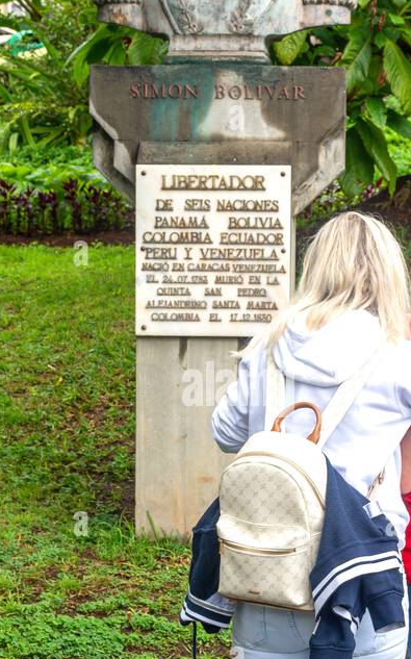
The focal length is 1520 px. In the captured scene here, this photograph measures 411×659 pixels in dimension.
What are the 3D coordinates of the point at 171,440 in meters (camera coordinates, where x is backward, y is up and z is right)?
(-6.75, -0.50, -0.15)

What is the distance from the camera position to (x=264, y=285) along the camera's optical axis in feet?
21.6

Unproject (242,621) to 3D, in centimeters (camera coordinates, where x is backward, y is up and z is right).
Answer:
(-337, -65, 8)

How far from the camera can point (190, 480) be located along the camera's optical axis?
6.77 m

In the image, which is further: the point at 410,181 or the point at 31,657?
the point at 410,181

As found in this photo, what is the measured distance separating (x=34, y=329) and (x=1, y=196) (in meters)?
3.90

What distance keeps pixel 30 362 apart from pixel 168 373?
268 cm

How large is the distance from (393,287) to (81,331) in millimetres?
6320

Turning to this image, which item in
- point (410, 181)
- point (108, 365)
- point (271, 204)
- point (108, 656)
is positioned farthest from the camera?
point (410, 181)

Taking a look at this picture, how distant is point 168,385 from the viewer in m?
6.72

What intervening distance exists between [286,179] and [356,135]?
7.79 feet

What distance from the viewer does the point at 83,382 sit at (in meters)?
8.83

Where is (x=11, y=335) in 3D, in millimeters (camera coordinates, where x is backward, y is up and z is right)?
(-9778, -42, -1242)

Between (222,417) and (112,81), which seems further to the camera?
(112,81)

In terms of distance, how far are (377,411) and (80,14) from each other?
12798mm

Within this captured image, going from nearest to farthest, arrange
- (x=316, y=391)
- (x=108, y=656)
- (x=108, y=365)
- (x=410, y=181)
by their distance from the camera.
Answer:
(x=316, y=391) < (x=108, y=656) < (x=108, y=365) < (x=410, y=181)

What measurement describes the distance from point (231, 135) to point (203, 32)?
18.2 inches

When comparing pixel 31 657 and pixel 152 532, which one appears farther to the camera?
pixel 152 532

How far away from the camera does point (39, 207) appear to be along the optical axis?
13348 millimetres

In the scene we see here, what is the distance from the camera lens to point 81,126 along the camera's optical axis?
40.1 feet

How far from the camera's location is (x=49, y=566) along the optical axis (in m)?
6.39

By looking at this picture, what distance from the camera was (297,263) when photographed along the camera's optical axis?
8359 mm

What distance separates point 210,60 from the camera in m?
6.64
